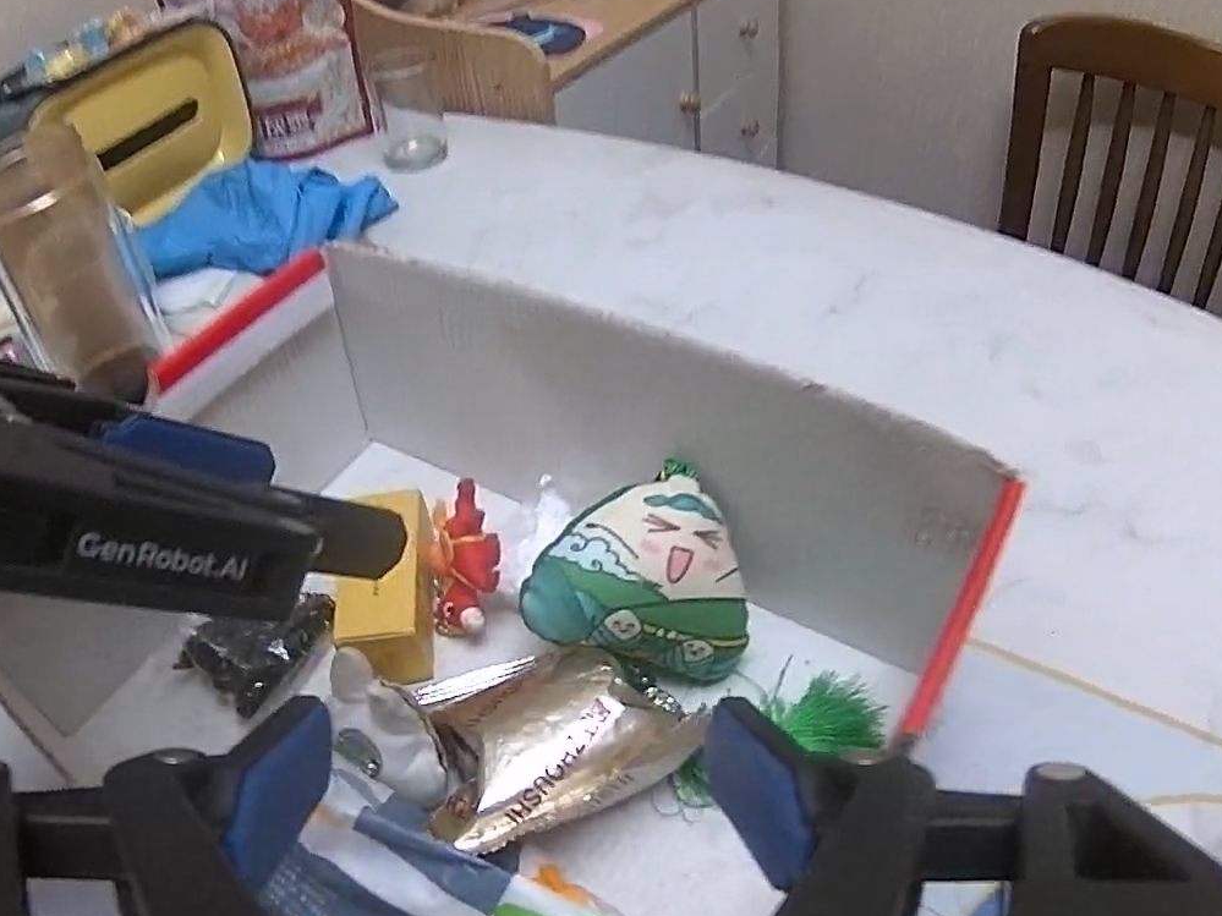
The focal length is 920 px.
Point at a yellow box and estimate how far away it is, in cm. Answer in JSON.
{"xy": [384, 615], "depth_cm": 31.6}
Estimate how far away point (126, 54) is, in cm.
51.0
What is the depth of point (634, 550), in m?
0.290
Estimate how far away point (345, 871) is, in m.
0.227
